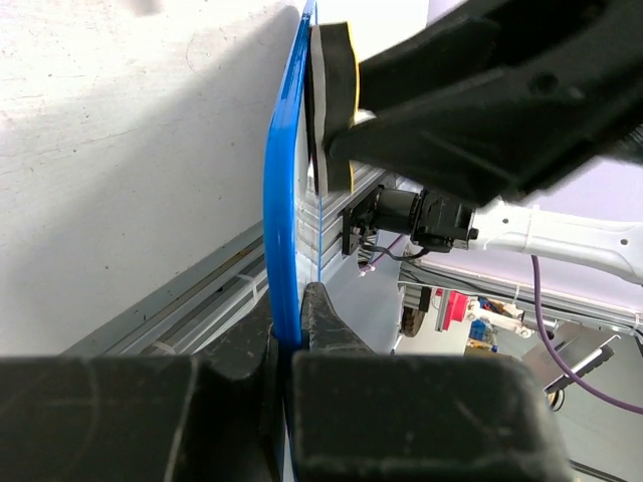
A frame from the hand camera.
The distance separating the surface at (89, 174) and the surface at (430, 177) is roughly 15.8 cm.
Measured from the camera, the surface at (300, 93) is 10.3 cm away.
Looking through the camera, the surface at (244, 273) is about 33.1 cm away.
